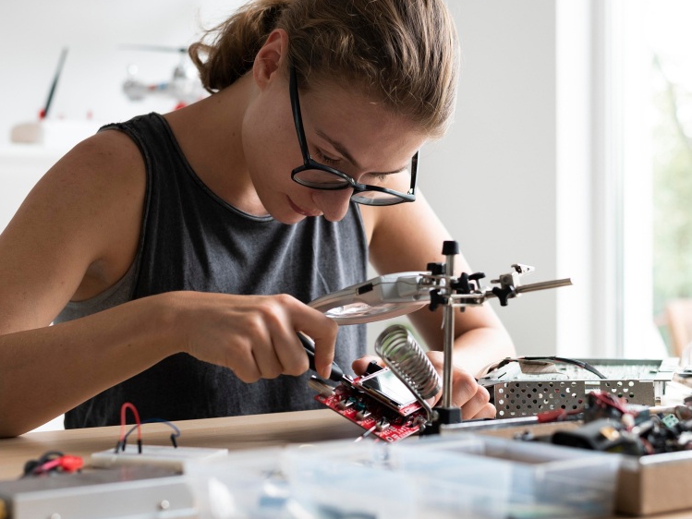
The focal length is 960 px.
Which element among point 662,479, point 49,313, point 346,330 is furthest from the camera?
point 346,330

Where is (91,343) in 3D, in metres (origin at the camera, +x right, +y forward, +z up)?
(-0.28, 1.06, -0.09)

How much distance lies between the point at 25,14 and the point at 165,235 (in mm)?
1707

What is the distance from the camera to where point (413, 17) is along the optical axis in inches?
47.9

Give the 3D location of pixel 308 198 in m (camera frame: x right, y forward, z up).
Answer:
(-0.05, 1.31, 0.08)

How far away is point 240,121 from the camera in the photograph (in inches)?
56.9

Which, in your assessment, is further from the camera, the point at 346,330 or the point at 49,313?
the point at 346,330

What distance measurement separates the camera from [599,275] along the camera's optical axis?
282 cm

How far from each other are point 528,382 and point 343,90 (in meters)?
0.42

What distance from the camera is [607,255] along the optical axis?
9.21 ft

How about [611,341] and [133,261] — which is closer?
[133,261]

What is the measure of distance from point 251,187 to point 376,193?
0.79 ft

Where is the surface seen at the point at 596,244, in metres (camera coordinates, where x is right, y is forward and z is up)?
(0.73, 2.83, 0.04)

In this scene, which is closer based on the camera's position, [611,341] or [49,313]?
[49,313]

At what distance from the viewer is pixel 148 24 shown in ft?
9.89

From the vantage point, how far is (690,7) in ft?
8.99

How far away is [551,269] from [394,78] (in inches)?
65.3

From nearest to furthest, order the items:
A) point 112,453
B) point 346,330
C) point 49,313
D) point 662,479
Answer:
point 662,479
point 112,453
point 49,313
point 346,330

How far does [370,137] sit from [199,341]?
39 cm

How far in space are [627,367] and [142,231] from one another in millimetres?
705

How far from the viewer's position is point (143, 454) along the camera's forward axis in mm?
870

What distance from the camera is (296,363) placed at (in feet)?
3.04

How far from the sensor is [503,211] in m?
2.90
